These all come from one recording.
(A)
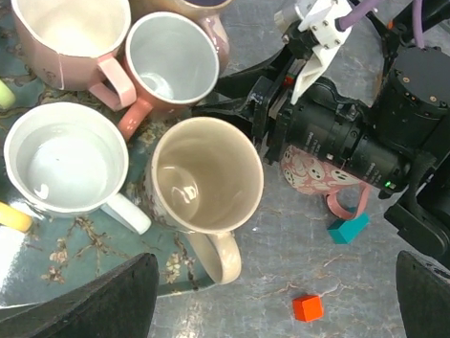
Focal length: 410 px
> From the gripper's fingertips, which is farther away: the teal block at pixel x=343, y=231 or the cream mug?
the teal block
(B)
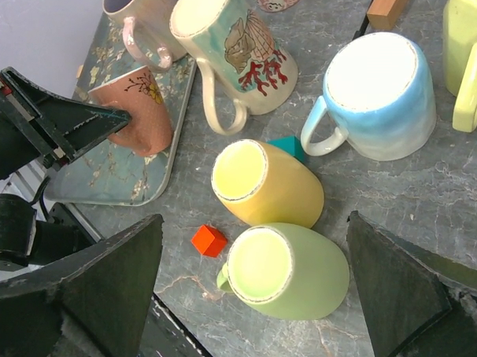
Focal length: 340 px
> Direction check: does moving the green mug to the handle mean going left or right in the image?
right
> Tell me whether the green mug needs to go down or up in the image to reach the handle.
up
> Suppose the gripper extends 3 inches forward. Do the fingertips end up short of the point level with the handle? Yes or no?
yes
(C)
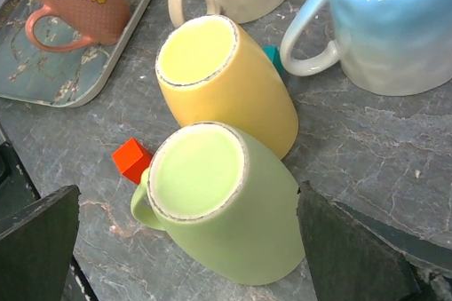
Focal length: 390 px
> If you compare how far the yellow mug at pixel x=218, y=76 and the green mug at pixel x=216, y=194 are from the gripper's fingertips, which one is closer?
the green mug
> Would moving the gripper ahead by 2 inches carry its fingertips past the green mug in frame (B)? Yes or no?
yes
